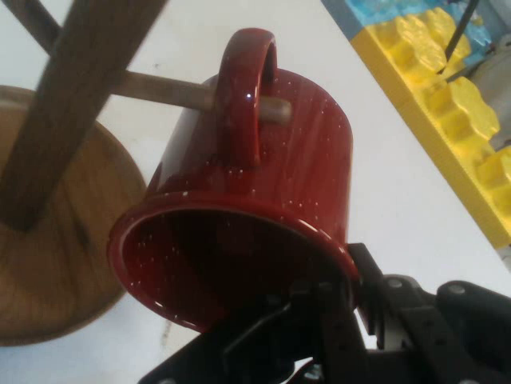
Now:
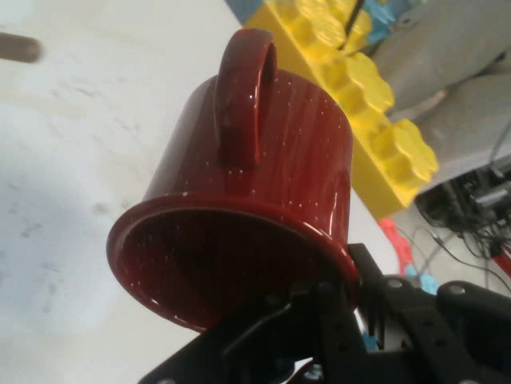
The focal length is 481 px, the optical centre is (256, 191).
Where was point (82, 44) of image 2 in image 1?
hidden
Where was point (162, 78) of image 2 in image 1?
hidden
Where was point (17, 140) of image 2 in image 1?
hidden
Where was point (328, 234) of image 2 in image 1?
moved
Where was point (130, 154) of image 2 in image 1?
hidden
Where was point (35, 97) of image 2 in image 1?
hidden
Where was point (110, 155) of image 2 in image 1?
hidden
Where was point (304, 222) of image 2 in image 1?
moved
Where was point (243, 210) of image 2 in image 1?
moved
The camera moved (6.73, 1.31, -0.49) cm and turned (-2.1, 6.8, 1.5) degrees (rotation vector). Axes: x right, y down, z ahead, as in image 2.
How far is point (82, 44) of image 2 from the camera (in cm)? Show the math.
In image 1: hidden, so can't triangulate
Estimated depth ≈ 41.9 cm
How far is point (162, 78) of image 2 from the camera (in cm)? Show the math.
In image 1: hidden, so can't triangulate
Estimated depth ≈ 46.5 cm
